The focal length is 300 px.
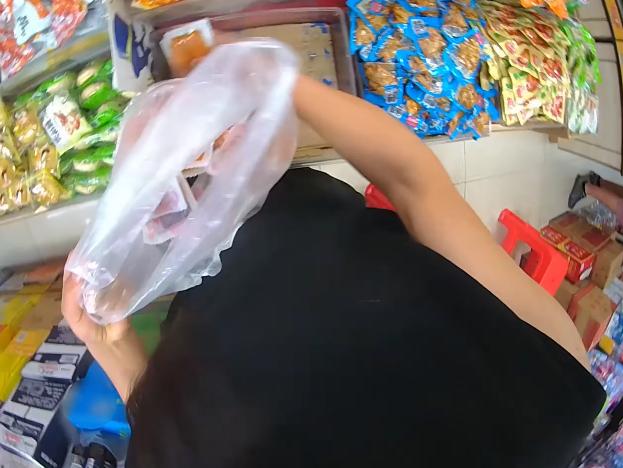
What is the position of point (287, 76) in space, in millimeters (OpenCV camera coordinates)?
(-16, -137, 240)

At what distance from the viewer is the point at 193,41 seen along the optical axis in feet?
1.096

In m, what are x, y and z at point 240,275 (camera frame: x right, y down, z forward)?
(-0.453, 0.269, 1.922)

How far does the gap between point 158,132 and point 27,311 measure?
137.3 cm

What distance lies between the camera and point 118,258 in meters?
0.178

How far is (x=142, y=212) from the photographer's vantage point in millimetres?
191

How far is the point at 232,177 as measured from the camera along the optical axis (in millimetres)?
244

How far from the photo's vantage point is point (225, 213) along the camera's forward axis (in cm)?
24.3

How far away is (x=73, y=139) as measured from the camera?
14.39 inches

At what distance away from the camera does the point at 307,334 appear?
82.10 inches

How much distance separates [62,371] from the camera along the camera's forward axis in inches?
22.40

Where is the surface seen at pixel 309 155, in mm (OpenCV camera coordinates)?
(-1, -127, 486)

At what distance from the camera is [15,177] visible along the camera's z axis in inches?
13.69
